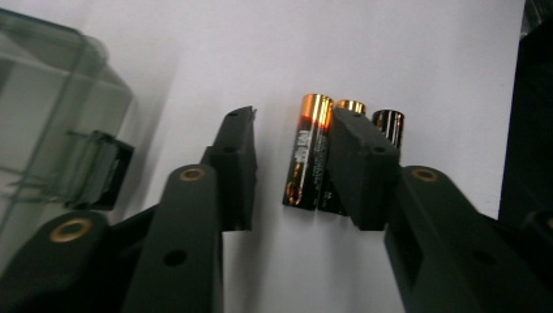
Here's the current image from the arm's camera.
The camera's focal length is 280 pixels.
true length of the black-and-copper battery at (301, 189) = 1.9 inches
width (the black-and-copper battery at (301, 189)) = 0.5 inches
